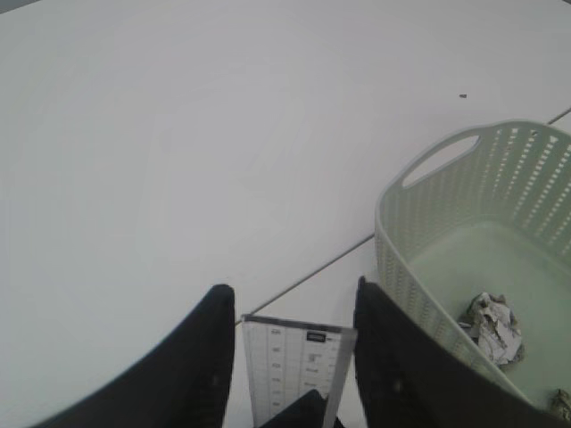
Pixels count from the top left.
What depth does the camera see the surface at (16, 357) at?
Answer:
31.0 centimeters
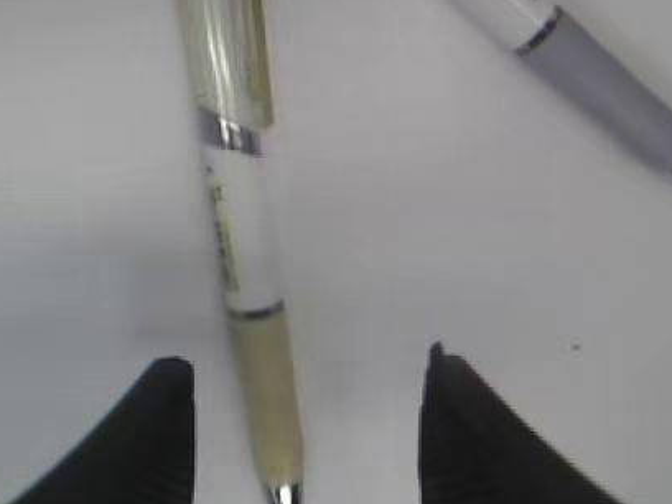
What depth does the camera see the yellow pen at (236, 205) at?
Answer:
15.5 centimeters
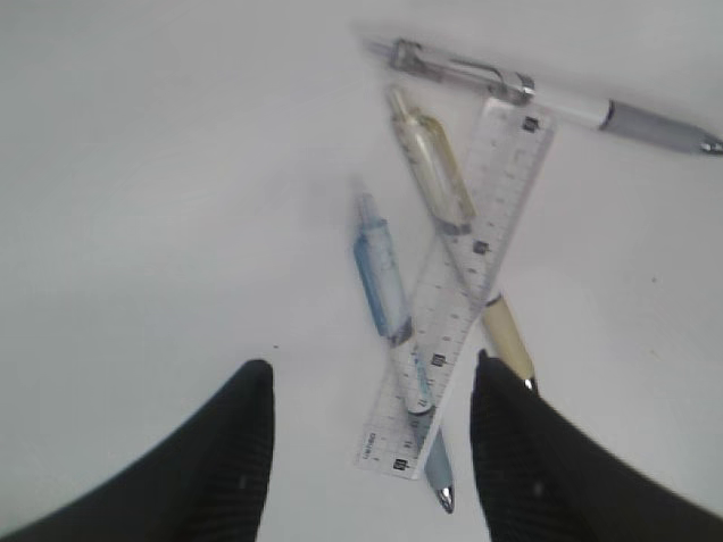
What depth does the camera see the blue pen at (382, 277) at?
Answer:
22.6 centimeters
